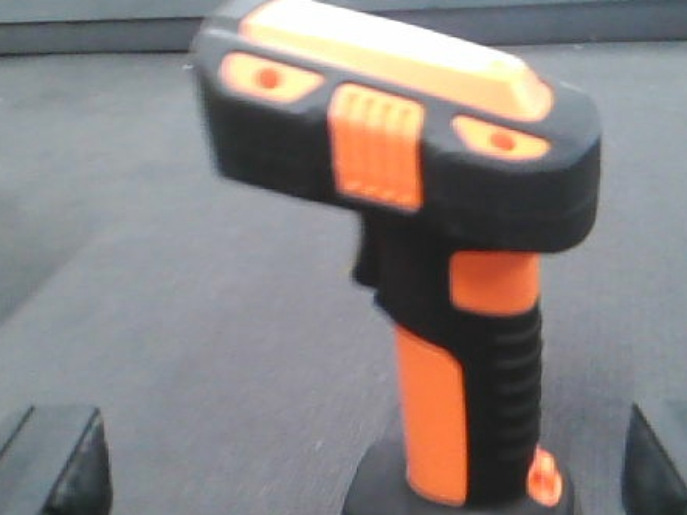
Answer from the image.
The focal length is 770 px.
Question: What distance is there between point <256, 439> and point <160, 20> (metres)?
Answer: 0.670

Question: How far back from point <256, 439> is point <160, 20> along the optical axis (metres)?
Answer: 0.551

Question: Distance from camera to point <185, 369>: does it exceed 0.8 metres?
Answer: no

